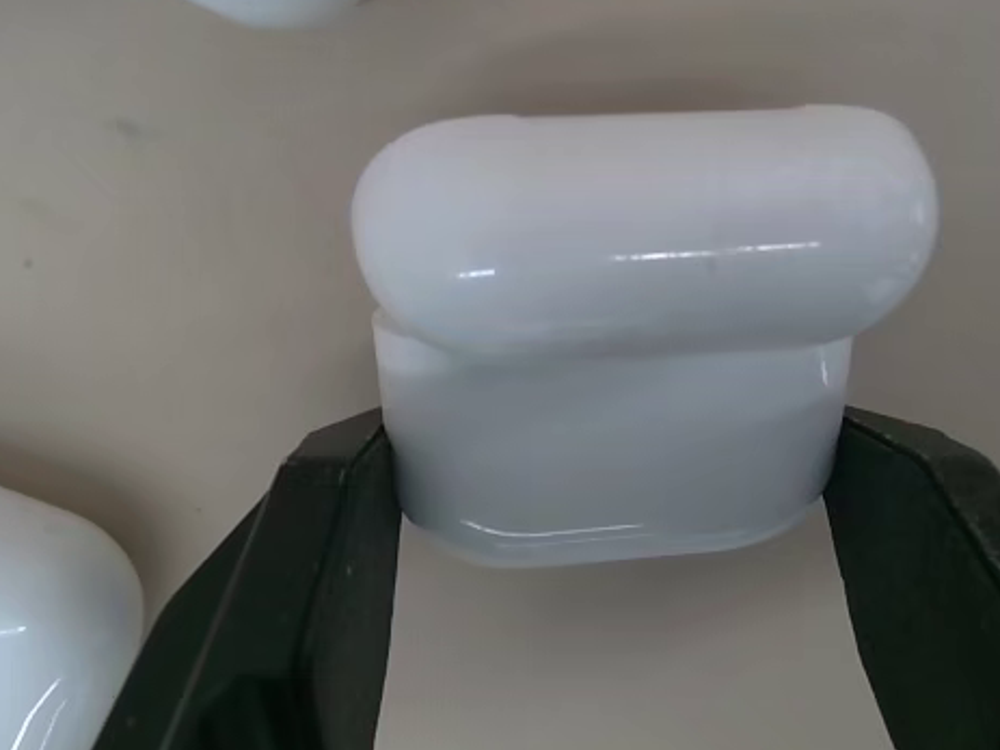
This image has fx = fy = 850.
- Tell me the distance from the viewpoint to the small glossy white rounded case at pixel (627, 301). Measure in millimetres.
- 70 mm.
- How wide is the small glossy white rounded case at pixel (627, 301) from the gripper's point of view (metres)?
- Somewhere near 0.045 m.
